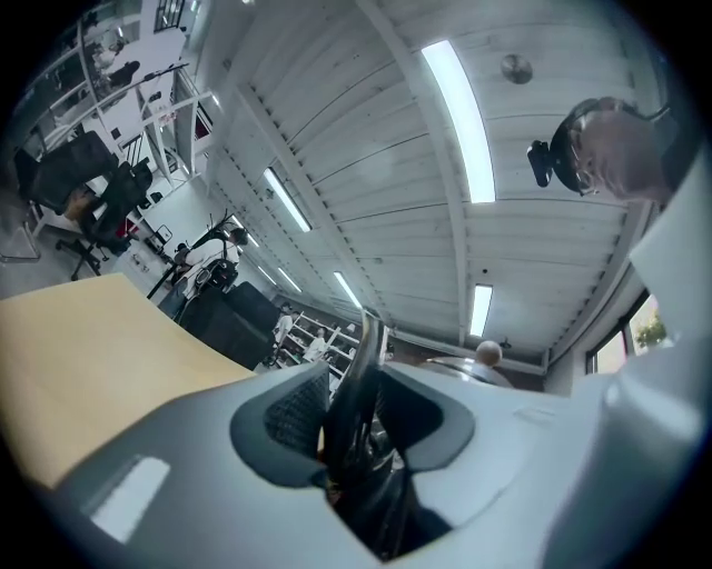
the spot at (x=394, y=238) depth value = 6.4 feet
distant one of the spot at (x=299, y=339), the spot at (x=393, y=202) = the spot at (x=299, y=339)
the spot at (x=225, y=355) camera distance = 2.0 feet
